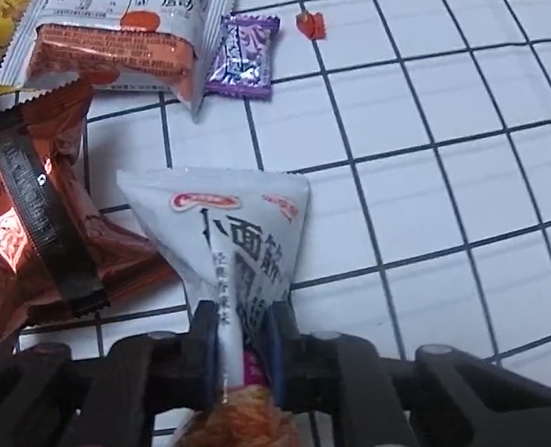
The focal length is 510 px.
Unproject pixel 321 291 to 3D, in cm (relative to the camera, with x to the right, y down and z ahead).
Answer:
(1.8, 2.7, 19.9)

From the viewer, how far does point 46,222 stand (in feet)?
0.511

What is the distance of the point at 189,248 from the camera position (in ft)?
0.470

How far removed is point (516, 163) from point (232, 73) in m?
0.137

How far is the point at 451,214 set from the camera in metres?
0.208

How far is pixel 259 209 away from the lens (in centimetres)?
15.4

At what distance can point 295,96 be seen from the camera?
0.228 metres

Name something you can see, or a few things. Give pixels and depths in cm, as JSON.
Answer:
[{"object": "white pouch", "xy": [233, 234], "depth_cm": 14.4}]

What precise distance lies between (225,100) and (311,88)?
40 millimetres

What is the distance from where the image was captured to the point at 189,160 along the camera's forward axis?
8.61 inches

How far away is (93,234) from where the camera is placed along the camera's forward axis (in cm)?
16.8

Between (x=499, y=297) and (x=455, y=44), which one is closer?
(x=499, y=297)

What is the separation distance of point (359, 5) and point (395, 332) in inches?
6.47

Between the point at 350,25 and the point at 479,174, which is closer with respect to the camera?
the point at 479,174

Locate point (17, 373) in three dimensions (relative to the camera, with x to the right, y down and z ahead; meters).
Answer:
(-0.044, 0.027, 0.078)

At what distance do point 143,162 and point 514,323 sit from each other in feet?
0.569

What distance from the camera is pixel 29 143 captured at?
163 millimetres

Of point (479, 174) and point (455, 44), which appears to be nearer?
point (479, 174)
